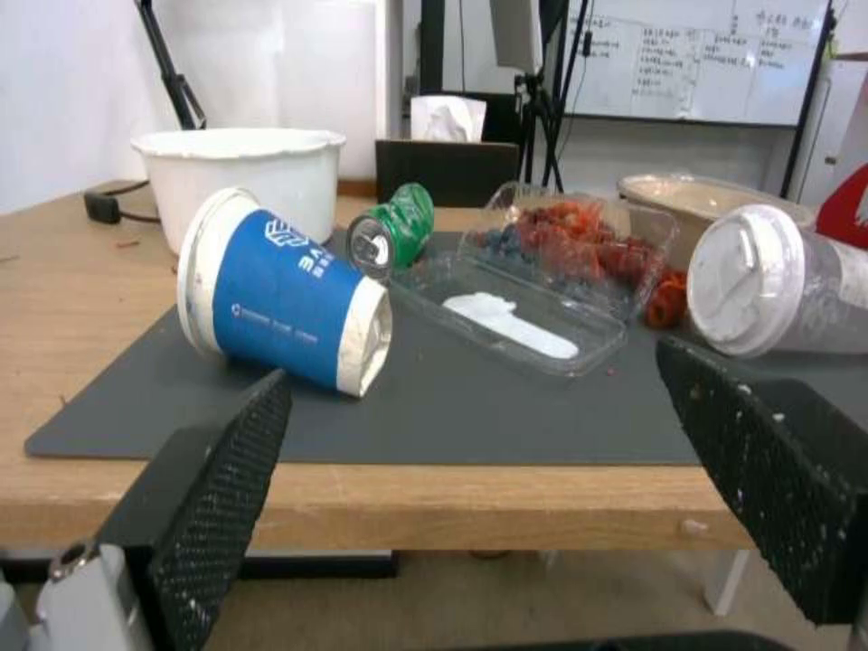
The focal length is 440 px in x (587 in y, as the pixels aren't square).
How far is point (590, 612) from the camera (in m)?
1.071
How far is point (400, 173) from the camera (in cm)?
70.1
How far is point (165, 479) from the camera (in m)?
0.076
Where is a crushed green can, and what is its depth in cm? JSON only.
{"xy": [394, 235], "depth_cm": 41.7}
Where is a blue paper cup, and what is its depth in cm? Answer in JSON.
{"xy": [279, 303], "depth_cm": 26.4}
